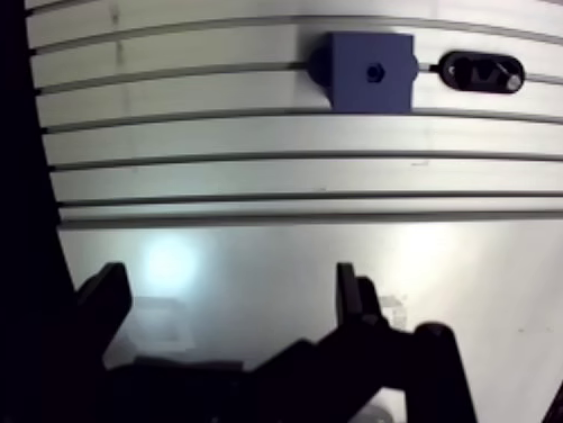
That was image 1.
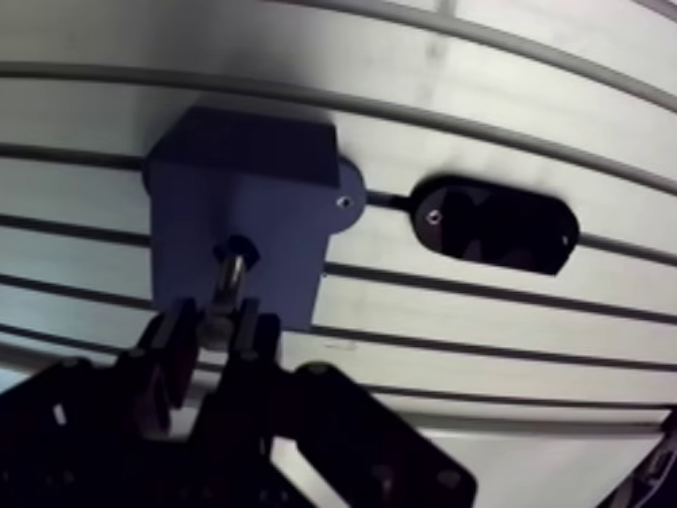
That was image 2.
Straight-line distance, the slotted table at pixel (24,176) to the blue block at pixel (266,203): 17.0 cm.
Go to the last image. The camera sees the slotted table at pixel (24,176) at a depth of 26.3 cm.
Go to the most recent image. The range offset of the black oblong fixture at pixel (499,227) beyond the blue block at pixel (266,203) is 7.1 cm.
